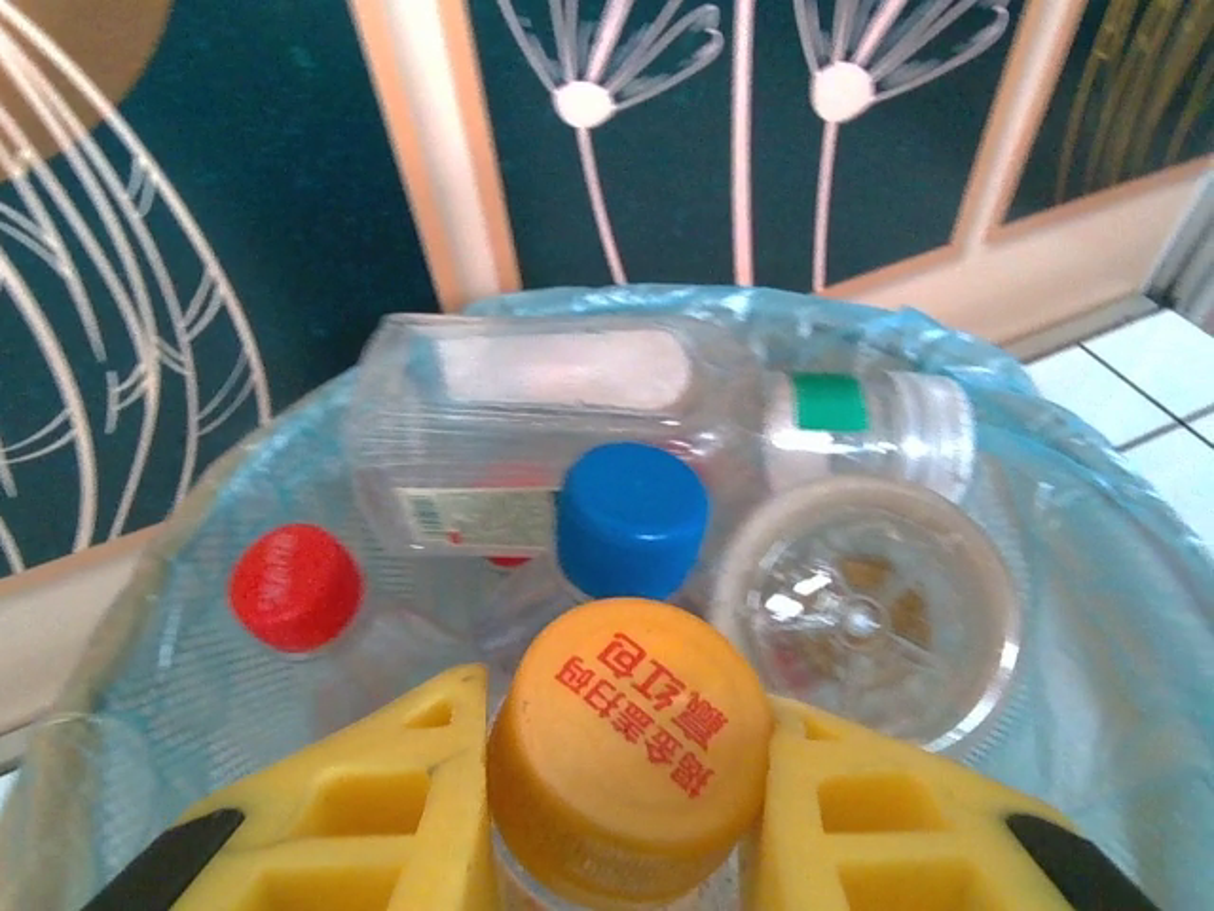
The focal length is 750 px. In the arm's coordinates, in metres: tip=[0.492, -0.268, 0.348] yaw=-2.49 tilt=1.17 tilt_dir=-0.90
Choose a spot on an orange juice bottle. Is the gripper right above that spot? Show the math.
Orange juice bottle: at (630, 722)
Where the gripper would land: (614, 733)
Gap right in the image ≈ 0.003 m
Gap up in the image ≈ -0.006 m
Image right, in the arm's axes = (cos(yaw), sin(yaw)) = (cos(-2.49), sin(-2.49)) = (-0.795, -0.606)
Image up, in the arm's axes = (-sin(yaw), cos(yaw)) = (0.606, -0.795)
Move = gap right × image right + gap up × image up = 0.003 × (-0.795, -0.606) + (-0.006) × (0.606, -0.795) = (-0.006, 0.003) m
Goal = tip + move = (0.492, -0.268) + (-0.006, 0.003) = (0.486, -0.265) m
Length of the move = √((-0.006)² + 0.003²) = 0.007 m
Lined up (within 0.02 m)? 0.007 < 0.02, so yes
